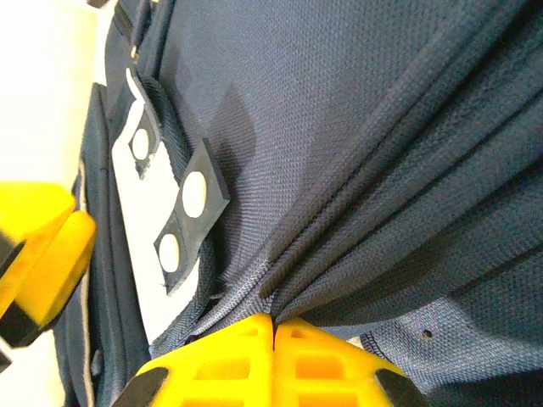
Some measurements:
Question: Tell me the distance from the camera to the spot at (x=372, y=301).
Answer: About 8.1 cm.

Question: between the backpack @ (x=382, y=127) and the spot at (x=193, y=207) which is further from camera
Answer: The spot at (x=193, y=207).

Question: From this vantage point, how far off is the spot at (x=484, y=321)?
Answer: About 7.2 cm.

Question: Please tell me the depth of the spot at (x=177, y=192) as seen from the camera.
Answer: About 12.2 cm.

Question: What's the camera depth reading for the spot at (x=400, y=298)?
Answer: About 7.8 cm.

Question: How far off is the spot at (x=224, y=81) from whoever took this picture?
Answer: About 12.4 cm.

